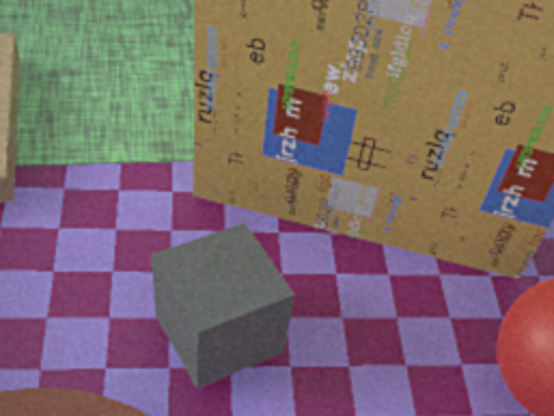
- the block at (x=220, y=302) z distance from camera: 35.4 centimeters
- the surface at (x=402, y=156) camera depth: 40.8 centimeters
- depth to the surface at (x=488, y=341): 41.5 centimeters
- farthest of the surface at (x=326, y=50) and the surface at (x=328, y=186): the surface at (x=328, y=186)
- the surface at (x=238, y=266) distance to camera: 37.1 centimeters
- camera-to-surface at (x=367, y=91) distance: 38.6 centimeters
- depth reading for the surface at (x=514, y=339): 36.0 centimeters
